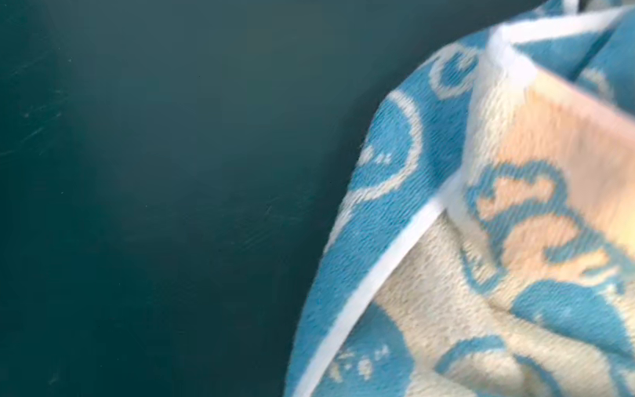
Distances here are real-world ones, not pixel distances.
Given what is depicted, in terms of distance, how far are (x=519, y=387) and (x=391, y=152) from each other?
87 millimetres

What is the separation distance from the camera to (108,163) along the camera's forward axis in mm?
220

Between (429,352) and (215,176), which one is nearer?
(429,352)

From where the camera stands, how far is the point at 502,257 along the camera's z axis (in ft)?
0.549

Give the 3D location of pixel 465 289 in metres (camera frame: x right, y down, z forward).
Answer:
(0.052, 0.030, 0.179)

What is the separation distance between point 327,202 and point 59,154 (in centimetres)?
10.7

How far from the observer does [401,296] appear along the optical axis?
0.186m

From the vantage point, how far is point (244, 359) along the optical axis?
0.201m

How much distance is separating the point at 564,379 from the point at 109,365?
16.3cm

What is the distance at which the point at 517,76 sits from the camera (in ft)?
0.443

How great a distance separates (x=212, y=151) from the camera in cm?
21.6

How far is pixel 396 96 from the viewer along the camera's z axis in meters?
0.194

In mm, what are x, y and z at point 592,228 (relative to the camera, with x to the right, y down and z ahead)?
(81, 9, 146)

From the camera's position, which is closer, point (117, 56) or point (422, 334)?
point (422, 334)

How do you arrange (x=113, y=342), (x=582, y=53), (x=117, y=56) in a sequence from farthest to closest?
(x=117, y=56) > (x=113, y=342) > (x=582, y=53)

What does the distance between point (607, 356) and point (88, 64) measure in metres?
0.228

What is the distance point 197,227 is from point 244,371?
53 mm

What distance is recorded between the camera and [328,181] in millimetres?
209

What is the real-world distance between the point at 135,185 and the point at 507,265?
14.4 cm

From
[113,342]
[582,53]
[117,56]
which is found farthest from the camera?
[117,56]

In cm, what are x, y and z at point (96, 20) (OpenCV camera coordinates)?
(-9.1, -7.0, 23.1)

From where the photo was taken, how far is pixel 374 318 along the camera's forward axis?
186 mm

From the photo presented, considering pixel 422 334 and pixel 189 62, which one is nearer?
pixel 422 334
